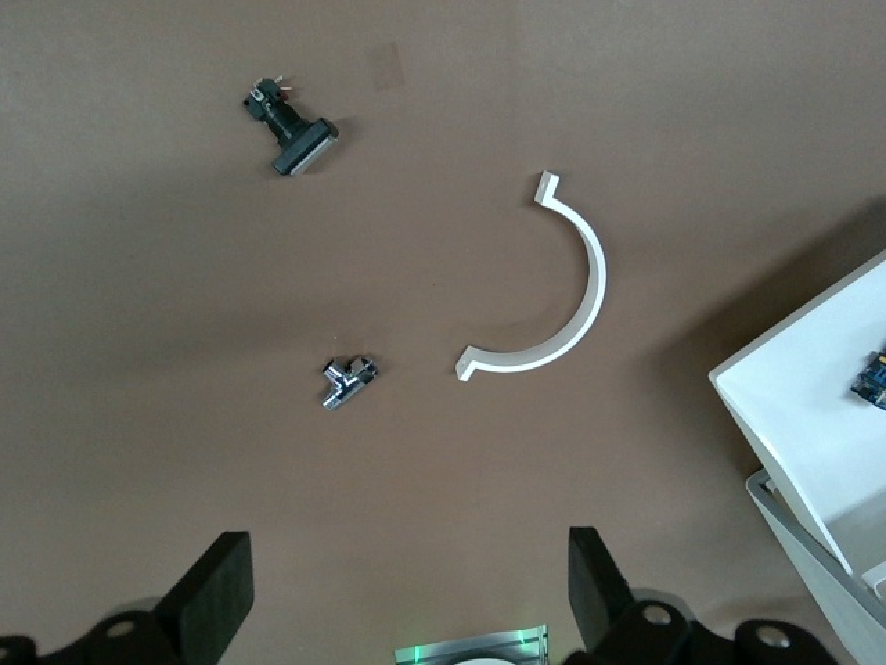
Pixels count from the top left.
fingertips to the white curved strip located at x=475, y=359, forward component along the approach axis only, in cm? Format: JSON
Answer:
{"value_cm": 32.8}
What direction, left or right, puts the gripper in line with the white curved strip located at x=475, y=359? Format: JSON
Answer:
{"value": "right"}
